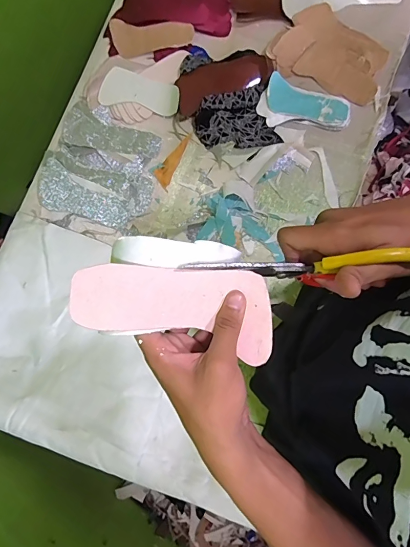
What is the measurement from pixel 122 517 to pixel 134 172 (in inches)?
38.07

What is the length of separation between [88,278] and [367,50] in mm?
726

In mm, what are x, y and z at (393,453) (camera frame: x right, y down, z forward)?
(130, 123, 252)

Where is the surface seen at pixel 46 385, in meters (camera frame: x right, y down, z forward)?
(-0.278, 0.196, 0.660)

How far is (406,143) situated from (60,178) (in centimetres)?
141.8

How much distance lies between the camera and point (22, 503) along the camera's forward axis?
0.843 meters

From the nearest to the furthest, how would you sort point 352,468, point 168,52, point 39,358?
point 352,468 → point 39,358 → point 168,52

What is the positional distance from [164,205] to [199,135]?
156 millimetres

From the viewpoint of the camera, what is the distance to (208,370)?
0.891 feet

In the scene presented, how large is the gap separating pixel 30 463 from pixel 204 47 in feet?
3.481

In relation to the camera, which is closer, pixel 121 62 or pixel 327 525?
pixel 327 525

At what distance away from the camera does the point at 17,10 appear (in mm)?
945

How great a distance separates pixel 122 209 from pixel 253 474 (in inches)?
20.97

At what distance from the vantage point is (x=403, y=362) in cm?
25.9

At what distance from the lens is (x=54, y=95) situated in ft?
3.993

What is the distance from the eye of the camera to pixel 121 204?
27.19 inches

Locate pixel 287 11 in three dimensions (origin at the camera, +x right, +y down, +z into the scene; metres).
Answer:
(0.169, -0.536, 0.742)

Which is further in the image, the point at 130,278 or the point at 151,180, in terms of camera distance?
the point at 151,180

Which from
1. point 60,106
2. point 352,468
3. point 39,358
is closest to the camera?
point 352,468

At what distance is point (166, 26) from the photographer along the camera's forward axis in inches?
28.97

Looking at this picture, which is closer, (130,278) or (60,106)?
(130,278)

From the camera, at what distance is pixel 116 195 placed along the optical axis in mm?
687

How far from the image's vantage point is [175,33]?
0.737 m
